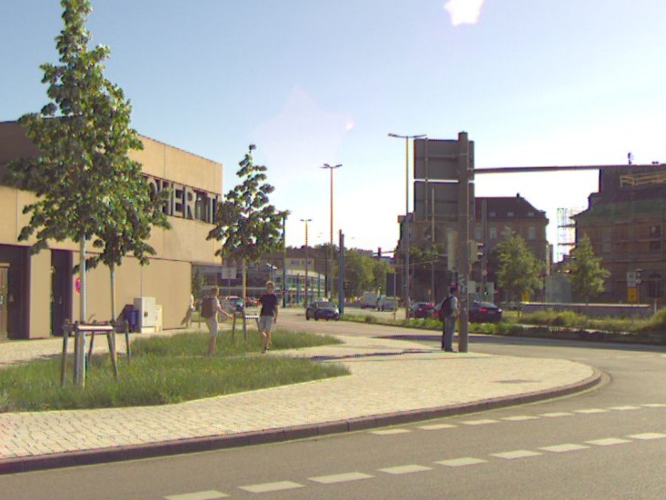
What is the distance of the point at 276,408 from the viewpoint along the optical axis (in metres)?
10.7

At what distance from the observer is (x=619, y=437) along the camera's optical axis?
9.36 m

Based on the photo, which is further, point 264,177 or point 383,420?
point 264,177

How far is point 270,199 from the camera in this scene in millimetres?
26274

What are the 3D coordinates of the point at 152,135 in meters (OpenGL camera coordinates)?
(-7.43, 4.51, -36.11)

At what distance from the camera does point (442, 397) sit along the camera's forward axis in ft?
39.5

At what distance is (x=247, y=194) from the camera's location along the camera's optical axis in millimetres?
27018

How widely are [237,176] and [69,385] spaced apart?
15.9m

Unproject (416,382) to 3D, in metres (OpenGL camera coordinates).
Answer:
(1.26, -1.99, -14.37)

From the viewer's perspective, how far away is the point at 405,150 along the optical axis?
88.8ft

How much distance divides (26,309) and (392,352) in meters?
12.2

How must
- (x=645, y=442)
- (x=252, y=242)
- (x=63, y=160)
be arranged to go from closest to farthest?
(x=645, y=442) < (x=63, y=160) < (x=252, y=242)

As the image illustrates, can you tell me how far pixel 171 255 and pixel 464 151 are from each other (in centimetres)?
1485

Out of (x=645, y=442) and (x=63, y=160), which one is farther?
(x=63, y=160)

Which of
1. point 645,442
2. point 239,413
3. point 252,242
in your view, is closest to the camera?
point 645,442

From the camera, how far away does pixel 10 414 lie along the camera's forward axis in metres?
10.0

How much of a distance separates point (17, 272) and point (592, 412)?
20607mm

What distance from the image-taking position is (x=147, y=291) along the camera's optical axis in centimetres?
3436

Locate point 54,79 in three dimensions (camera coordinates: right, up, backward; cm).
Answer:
(-417, 246, -1297)

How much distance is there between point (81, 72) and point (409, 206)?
50.5ft

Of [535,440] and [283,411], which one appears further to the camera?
[283,411]

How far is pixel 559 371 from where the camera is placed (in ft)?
55.1

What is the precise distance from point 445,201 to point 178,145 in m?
15.2
